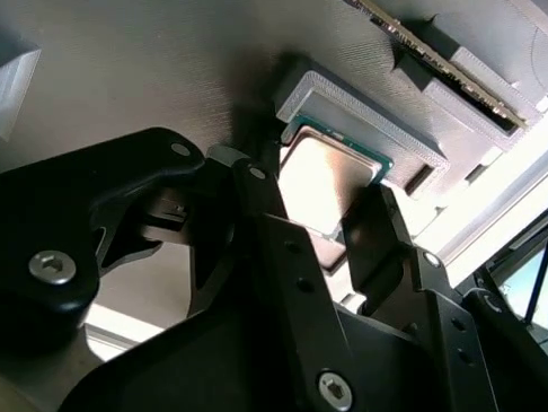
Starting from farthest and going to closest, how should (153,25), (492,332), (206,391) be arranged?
(153,25)
(492,332)
(206,391)

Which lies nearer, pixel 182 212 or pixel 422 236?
pixel 182 212

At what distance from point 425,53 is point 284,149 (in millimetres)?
49

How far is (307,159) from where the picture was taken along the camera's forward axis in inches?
5.57

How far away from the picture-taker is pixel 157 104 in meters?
0.14

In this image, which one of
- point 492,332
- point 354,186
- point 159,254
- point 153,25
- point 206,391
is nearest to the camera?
point 206,391

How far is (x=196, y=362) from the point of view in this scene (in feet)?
0.22

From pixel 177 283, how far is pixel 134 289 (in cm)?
1.8

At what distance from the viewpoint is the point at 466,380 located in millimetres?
80

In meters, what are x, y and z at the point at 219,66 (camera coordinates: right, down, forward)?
(-0.017, -0.043, 0.136)

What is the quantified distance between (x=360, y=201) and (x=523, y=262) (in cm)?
118.5

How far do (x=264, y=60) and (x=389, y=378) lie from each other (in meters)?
0.10

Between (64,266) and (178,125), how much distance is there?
0.276 feet

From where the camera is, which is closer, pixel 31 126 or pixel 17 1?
pixel 17 1

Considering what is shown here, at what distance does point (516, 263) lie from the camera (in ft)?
3.79

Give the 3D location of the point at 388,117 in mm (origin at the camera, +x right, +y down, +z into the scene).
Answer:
(35, -27, 137)

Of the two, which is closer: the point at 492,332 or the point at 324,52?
the point at 492,332

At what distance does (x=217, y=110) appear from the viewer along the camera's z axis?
0.472 feet

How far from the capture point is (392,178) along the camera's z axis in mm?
151

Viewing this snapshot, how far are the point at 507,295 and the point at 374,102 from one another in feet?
4.18

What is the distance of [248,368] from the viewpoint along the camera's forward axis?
0.233 feet

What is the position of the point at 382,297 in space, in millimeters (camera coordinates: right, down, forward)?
(31, 26, 126)

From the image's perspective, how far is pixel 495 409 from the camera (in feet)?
0.25
